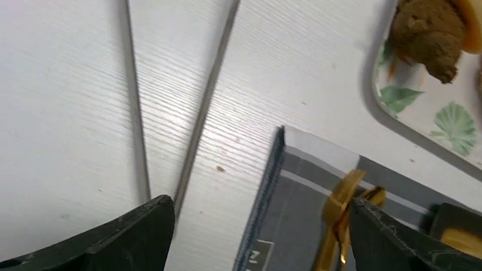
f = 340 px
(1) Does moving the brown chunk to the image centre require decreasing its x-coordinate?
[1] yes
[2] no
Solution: [1] yes
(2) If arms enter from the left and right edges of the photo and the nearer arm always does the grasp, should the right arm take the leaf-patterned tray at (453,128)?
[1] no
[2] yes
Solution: [2] yes
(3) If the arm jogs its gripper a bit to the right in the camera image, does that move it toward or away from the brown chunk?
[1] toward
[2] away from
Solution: [1] toward
